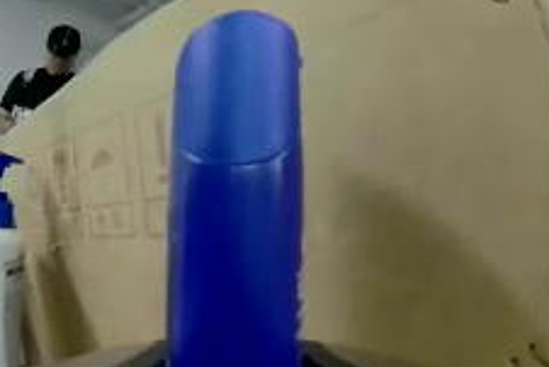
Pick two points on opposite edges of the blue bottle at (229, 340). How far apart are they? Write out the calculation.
Actual size ~ 2.8 cm
Edge pixels: (168, 340), (300, 340)
Size in pixels = 300 - 168 = 132 px
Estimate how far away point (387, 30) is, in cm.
11.3
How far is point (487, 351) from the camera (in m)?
0.095
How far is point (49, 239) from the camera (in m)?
0.268
